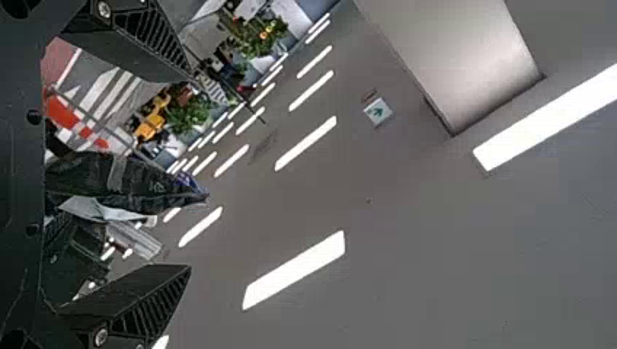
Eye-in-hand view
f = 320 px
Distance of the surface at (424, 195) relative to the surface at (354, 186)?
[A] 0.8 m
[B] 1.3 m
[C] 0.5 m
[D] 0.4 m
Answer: A
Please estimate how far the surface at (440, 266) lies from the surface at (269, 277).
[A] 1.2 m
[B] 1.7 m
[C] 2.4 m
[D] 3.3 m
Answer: B
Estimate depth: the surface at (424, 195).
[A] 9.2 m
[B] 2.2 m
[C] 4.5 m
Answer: B
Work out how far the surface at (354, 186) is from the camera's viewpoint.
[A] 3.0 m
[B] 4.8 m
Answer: A
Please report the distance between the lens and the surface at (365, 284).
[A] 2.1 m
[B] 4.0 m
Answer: A
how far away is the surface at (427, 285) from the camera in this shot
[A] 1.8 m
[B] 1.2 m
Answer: A
